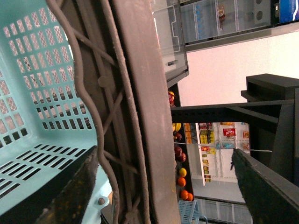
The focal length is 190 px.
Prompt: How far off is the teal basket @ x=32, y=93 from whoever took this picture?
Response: 31.0 centimeters.

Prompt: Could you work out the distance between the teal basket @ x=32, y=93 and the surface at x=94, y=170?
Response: 28.0 centimeters.

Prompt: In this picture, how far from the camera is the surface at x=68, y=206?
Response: 7.1 centimeters.

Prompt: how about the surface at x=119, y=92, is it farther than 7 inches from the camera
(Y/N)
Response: N.

